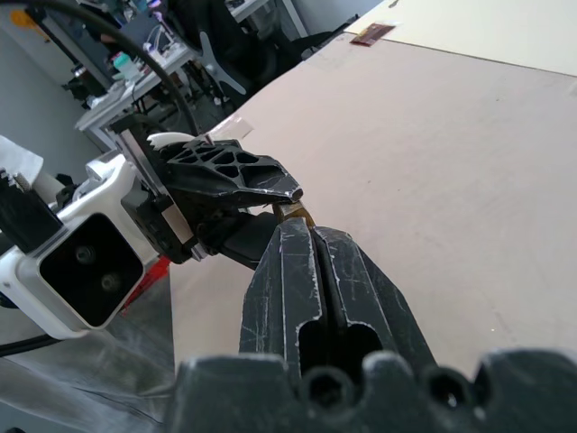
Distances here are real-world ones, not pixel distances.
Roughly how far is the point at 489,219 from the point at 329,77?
1.187ft

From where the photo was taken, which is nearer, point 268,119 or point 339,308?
point 339,308

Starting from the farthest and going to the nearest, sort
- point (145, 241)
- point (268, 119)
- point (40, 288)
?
point (268, 119), point (145, 241), point (40, 288)

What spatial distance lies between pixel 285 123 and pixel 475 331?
1.204 feet

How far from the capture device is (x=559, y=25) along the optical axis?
0.320 meters

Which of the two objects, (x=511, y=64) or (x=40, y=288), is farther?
(x=511, y=64)

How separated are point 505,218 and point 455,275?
0.158 ft

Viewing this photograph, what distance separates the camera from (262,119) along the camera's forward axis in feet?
1.758

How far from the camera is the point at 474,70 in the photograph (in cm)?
34.0

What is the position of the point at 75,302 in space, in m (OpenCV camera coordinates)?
(-0.082, 0.035, 0.142)

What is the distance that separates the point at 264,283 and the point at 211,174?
0.250ft

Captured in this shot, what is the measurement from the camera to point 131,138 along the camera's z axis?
141 mm

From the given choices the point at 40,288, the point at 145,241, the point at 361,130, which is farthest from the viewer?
the point at 361,130

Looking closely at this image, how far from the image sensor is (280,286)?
6.7 centimetres

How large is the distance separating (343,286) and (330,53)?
1.934 ft

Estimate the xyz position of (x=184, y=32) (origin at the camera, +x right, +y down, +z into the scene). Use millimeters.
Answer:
(-344, -640, 1255)

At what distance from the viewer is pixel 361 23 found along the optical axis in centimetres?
61.1

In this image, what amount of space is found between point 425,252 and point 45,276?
20.4cm

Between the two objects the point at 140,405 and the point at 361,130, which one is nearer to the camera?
the point at 361,130

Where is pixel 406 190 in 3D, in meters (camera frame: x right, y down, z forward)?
(0.095, -0.019, 0.276)

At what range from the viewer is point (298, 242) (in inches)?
3.05

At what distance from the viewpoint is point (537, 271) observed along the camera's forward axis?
187mm

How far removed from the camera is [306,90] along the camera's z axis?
1.724 feet
